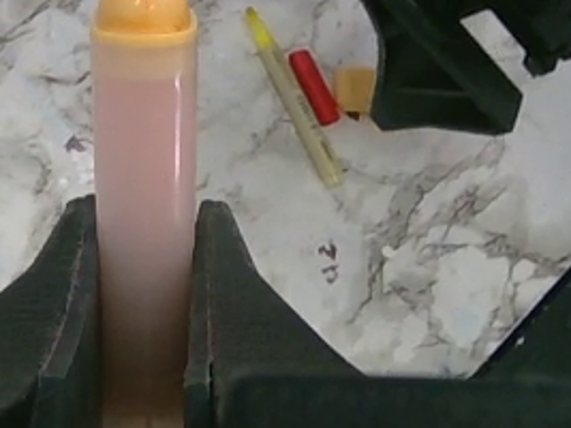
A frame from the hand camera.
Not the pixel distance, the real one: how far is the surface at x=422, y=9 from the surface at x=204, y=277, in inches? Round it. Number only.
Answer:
9
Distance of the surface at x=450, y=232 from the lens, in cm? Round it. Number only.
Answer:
46
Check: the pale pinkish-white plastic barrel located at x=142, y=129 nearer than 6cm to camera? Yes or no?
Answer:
No.
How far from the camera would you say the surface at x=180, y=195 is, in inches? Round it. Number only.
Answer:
4
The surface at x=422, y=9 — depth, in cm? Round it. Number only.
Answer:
31
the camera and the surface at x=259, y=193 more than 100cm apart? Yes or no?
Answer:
No.
